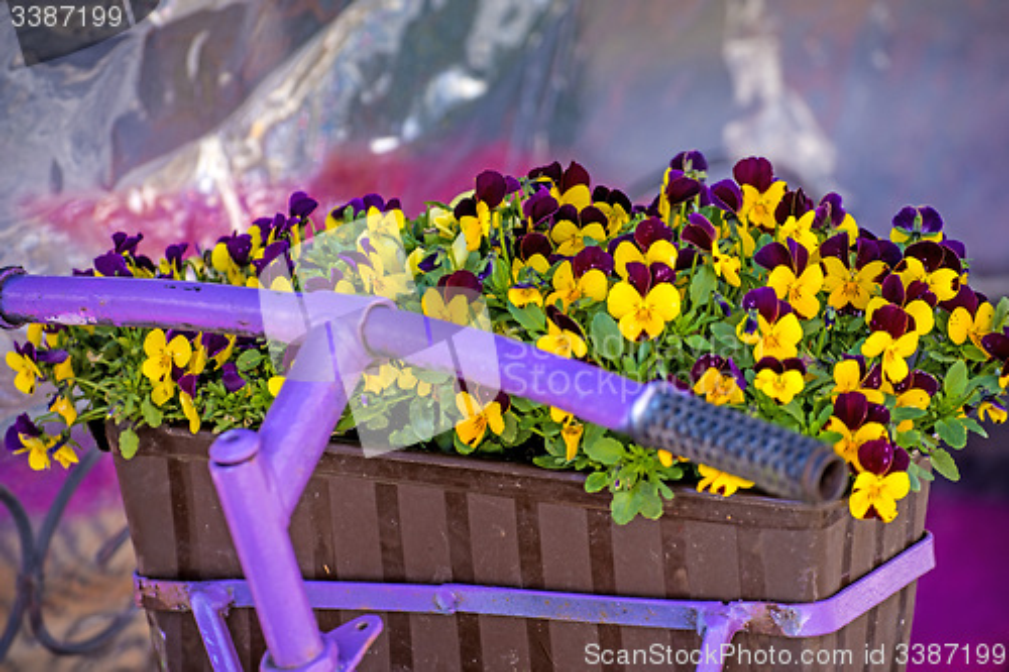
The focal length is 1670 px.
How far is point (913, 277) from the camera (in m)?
1.046
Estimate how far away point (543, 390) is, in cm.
82.1
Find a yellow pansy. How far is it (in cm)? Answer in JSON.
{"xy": [642, 309], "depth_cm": 99.6}
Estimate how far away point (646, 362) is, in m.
1.010
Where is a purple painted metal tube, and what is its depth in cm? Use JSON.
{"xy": [265, 549], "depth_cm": 84.8}
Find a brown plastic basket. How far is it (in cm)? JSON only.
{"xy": [509, 551], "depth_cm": 104.4}
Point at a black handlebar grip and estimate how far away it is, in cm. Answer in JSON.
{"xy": [739, 444], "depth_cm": 74.0}
